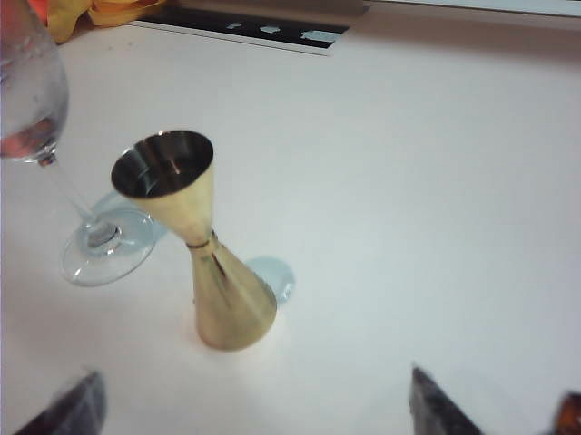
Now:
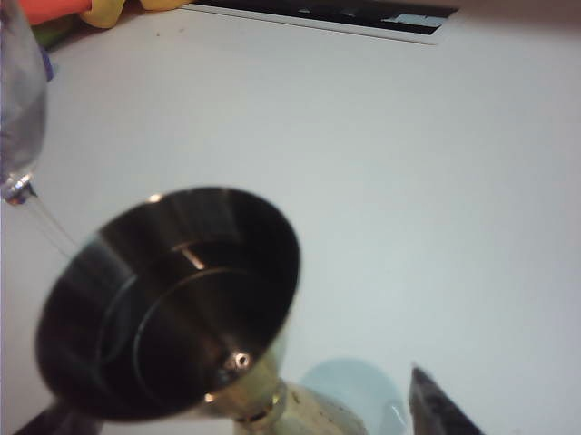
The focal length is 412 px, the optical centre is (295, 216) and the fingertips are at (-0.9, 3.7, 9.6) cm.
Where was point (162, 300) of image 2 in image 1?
[159, 179]
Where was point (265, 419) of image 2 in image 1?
[205, 249]
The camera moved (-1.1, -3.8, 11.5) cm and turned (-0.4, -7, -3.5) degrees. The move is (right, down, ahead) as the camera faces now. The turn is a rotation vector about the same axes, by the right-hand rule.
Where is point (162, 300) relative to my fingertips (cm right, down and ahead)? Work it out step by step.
Match in image 1: (159, 179)
Lens distortion: small
Without the rotation = (159, 179) rotated by (0.4, 7, 3.5) degrees = (215, 171)
Shift in y = 171 - 300 = -129 px
Pixels from centre = 171 - 216 = -45 px
Depth = (focal length * move down - pixels from centre * move ahead) / shift = (412 * (-3.8) - (-45) * 11.5) / (-129) = (-1565.6 - (-517.5)) / (-129) = -1048.1 / (-129) = 8.1 cm
Right of the camera = (x - centre x) * depth / focal length = (162 - 295) * 8.1 / 412 = -2.6 cm
Down from the camera = (y - centre y) * depth / focal length = (300 - 216) * 8.1 / 412 = 1.7 cm
Offset = (right, down, depth) - fingertips = (-2.6, 1.7, 8.1) - (-0.9, 3.7, 9.6) = (-1.7, -2.0, -1.5) cm
Between the fingers? no
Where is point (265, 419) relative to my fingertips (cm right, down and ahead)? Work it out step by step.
Match in image 1: (205, 249)
Lens distortion: small
Without the rotation = (205, 249) rotated by (0.4, 7, 3.5) degrees = (255, 242)
Shift in y = 242 - 419 = -177 px
Pixels from centre = 242 - 216 = 26 px
Depth = (focal length * move down - pixels from centre * move ahead) / shift = (412 * (-3.8) - 26 * 11.5) / (-177) = (-1565.6 - 299) / (-177) = -1864.6 / (-177) = 10.5 cm
Right of the camera = (x - centre x) * depth / focal length = (265 - 295) * 10.5 / 412 = -0.8 cm
Down from the camera = (y - centre y) * depth / focal length = (419 - 216) * 10.5 / 412 = 5.2 cm
Offset = (right, down, depth) - fingertips = (-0.8, 5.2, 10.5) - (-0.9, 3.7, 9.6) = (0.1, 1.5, 0.9) cm
Between the fingers? maybe
